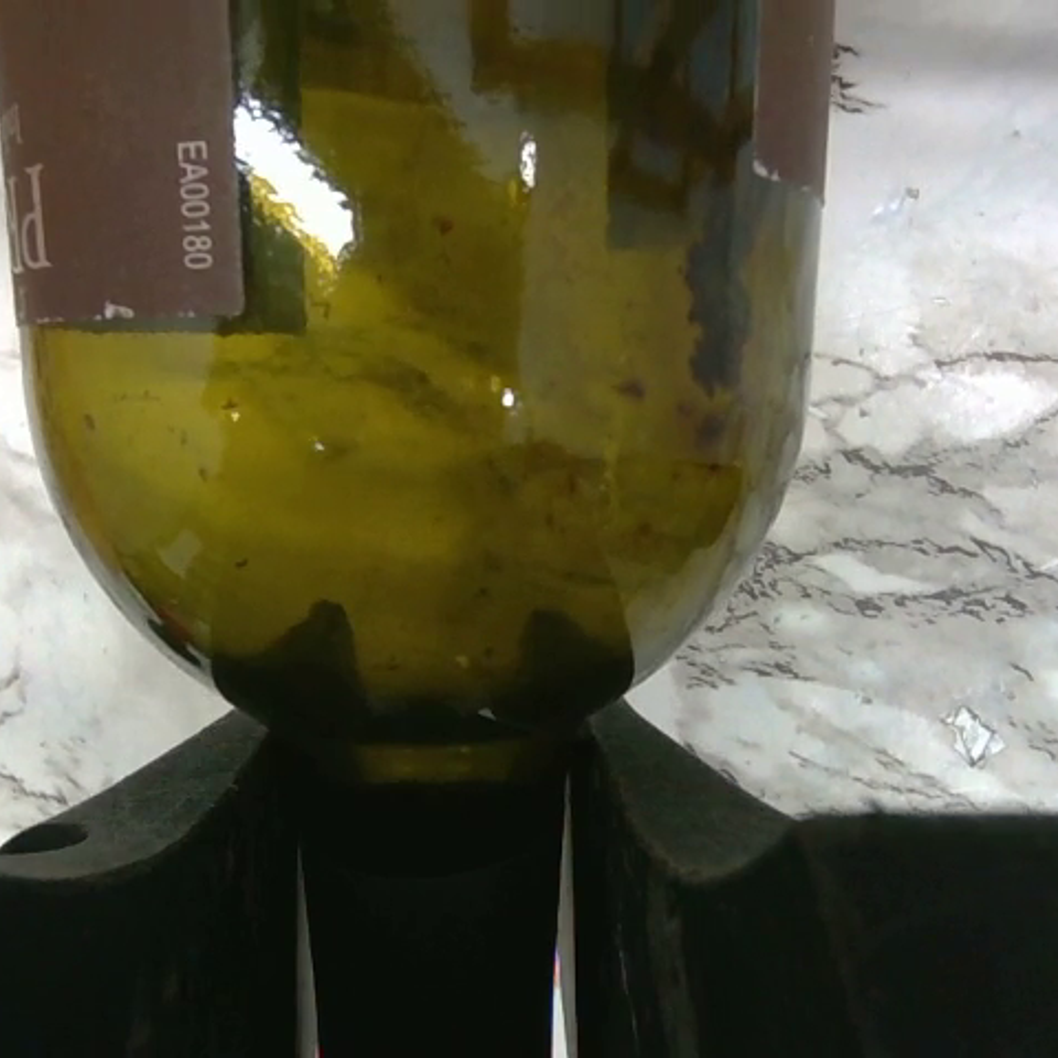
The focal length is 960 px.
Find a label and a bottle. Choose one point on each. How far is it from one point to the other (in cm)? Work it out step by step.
Label: at (111, 67), depth ≈ 7.9 cm
Bottle: at (411, 225), depth ≈ 7.6 cm
Difference in the image plane ≈ 2.9 cm
Depth difference = 7.9 − 7.6 = 0.3 cm
Distance = √(difference in the image plane² + depth difference²) = √(2.9² + 0.3²) = 2.9 cm
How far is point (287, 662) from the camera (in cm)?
8.9
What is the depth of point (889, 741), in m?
0.18
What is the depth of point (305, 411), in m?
0.08
